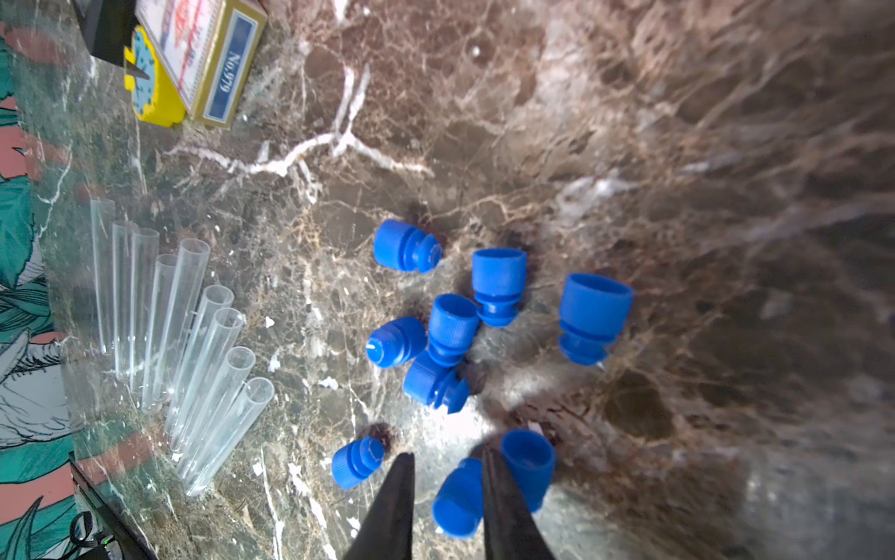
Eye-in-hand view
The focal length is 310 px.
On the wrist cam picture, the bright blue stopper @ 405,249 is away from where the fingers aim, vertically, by 2.0in up.
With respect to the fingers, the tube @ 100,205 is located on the left.
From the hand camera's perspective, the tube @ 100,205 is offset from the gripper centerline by 0.8in up.
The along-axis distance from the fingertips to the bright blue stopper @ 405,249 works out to 1.4in.
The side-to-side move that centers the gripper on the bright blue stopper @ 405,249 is 0.5in left.
